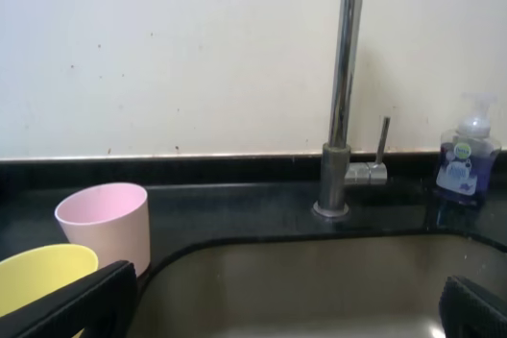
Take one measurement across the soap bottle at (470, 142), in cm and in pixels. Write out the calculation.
True span: about 16.1 cm
Opposite edges: (452, 200), (487, 94)
Apparent span = sqrt((487 - 452)^2 + (200 - 94)^2) = 112 px
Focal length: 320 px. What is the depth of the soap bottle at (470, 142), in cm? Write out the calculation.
Distance from the camera = focal length * true span / apparent span = 320 * 16.1 / 112 = 46.0 cm
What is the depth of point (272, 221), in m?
0.414
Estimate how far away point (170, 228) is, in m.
0.392
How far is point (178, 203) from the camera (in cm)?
44.5
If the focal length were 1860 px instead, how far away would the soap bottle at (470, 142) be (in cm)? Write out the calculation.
Distance from the camera = focal length * true span / apparent span = 1860 * 16.1 / 112 = 267.4 cm
